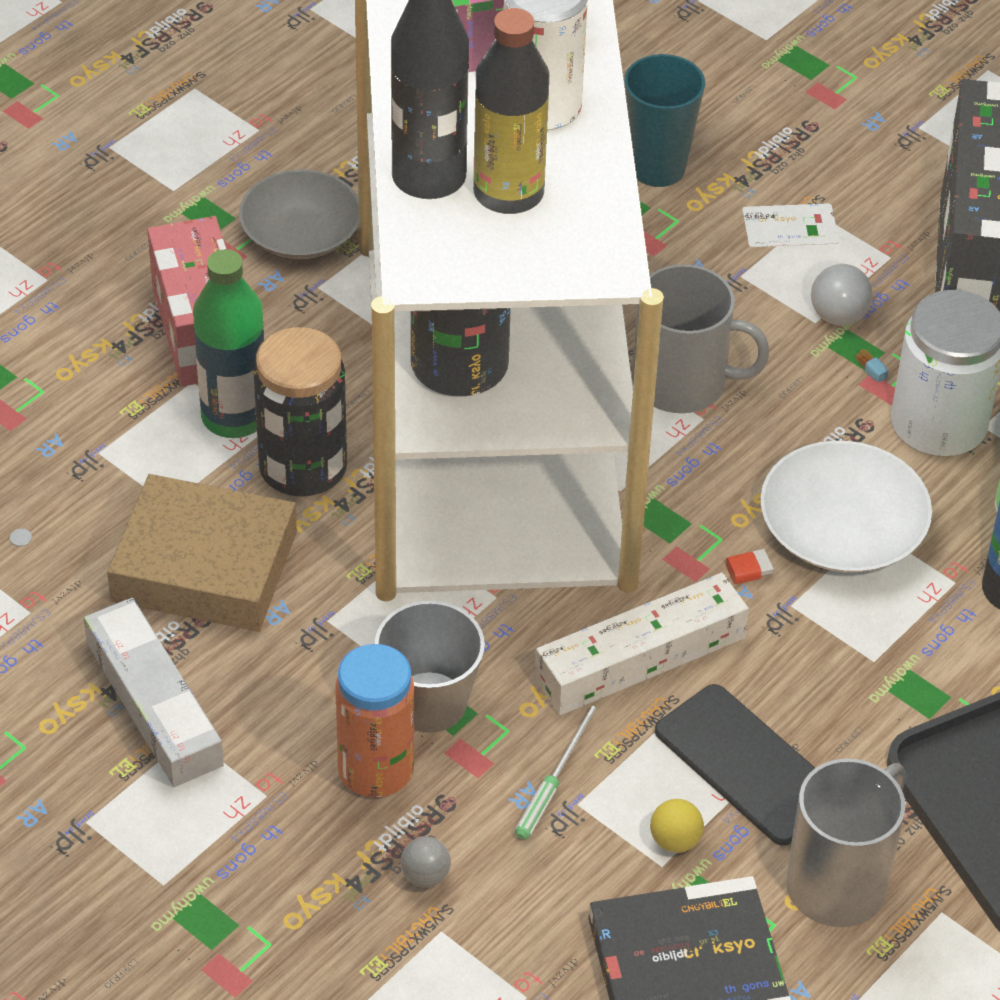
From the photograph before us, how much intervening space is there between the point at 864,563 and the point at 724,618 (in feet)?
0.52

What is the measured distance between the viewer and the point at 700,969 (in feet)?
7.77

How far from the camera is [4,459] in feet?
8.94

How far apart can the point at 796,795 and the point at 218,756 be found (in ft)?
1.54

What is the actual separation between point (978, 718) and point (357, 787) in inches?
20.41

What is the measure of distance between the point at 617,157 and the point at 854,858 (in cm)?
59.0

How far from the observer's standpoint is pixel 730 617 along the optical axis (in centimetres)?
257.5

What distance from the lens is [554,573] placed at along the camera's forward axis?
2.64 metres

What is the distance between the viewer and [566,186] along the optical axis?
8.060 ft

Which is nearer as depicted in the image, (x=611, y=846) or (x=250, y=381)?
(x=611, y=846)

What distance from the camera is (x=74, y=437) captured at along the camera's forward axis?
2742 mm

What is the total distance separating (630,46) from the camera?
10.170ft

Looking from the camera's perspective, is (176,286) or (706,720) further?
(176,286)

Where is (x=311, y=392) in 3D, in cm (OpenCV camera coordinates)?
(-15.9, -9.1, 260.1)

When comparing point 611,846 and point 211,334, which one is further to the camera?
point 211,334

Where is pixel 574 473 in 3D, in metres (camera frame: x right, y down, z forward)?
(0.066, -0.023, 2.717)

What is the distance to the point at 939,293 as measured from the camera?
2.70m
